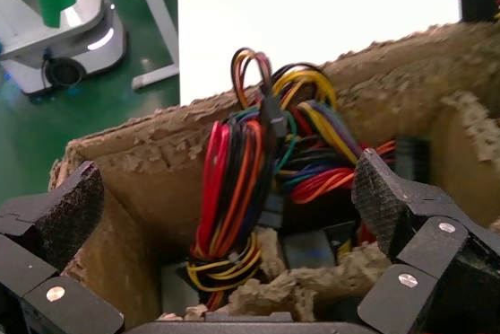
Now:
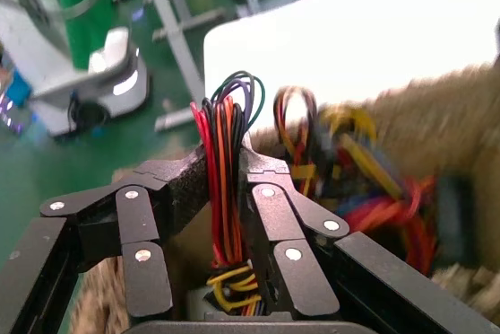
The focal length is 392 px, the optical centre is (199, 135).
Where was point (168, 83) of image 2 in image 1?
[145, 40]
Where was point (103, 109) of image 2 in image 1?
[78, 67]
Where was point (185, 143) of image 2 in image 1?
[164, 100]
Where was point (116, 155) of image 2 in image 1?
[93, 115]
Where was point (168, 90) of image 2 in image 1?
[145, 47]
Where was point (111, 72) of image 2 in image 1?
[85, 28]
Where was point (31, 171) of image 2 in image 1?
[6, 132]
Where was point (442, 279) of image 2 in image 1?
hidden
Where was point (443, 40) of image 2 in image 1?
out of view
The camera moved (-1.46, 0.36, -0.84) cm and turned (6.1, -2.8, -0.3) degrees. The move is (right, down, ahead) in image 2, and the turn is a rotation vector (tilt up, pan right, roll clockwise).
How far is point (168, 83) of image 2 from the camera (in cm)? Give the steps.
In image 1: (145, 40)
Lens distortion: small
Corrected for the turn = (145, 40) rotated by (-6.1, 2.8, 0.3) degrees = (166, 83)
Disparity in x = 166 − 168 = -2 px, too small to triangulate
Depth by eye ≈ 222.5 cm
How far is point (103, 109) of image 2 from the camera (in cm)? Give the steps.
In image 1: (78, 67)
Lens distortion: small
Corrected for the turn = (78, 67) rotated by (-6.1, 2.8, 0.3) degrees = (100, 109)
Disparity in x = 100 − 103 = -3 px, too small to triangulate
Depth by eye ≈ 202.1 cm
